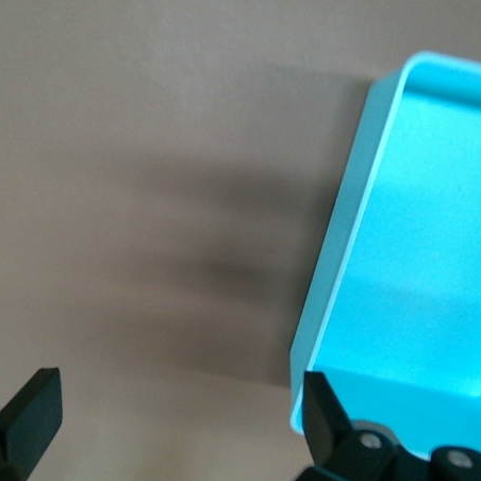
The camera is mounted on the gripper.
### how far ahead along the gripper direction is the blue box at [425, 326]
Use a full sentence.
The axial distance from the jaws to the blue box at [425, 326] is 26.4 cm.

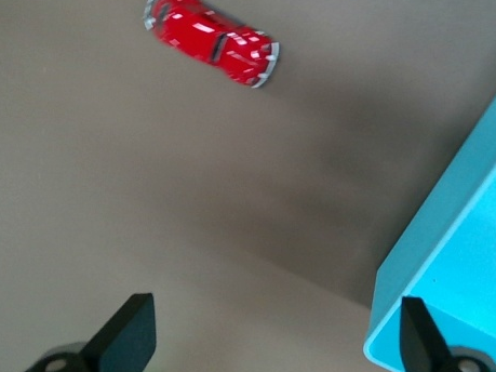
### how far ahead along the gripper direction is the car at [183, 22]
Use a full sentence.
The axial distance from the jaws to the car at [183, 22] is 19.2 cm.

